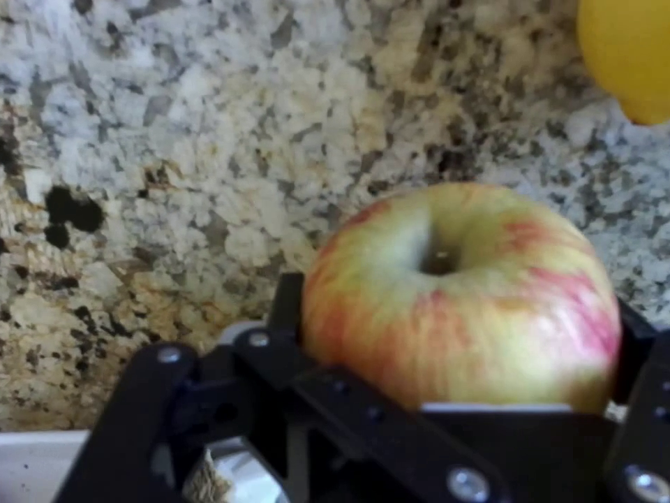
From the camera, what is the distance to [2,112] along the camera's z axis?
186 mm

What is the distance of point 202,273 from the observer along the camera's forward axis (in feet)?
0.682

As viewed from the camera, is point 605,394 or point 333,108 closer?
point 605,394

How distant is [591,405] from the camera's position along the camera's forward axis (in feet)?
0.370

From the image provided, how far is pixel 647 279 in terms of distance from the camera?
19.4cm

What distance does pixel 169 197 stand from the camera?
0.639 feet

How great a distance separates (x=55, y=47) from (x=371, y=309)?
0.467 feet

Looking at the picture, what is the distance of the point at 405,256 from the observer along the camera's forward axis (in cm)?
14.5

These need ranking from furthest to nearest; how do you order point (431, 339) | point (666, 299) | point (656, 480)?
1. point (666, 299)
2. point (431, 339)
3. point (656, 480)

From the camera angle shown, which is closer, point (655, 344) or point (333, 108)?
point (655, 344)

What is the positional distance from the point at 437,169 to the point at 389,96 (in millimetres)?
31

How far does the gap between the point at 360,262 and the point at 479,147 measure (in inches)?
2.81

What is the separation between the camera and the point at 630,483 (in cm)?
7.0

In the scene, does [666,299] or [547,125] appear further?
[666,299]

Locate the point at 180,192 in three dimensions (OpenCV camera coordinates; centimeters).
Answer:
(-5.8, -2.2, 19.4)

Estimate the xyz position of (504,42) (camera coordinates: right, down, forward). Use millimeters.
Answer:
(54, -67, 163)

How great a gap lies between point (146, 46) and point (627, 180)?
0.564 feet

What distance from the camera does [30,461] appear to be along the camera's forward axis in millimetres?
243

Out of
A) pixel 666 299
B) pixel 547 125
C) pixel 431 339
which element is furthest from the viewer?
pixel 666 299

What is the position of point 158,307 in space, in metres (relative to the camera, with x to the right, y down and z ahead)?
(-0.074, 0.024, 0.217)

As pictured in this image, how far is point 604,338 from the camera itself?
0.117 m

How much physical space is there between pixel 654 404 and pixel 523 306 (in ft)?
0.106

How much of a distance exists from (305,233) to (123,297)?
3.29 inches
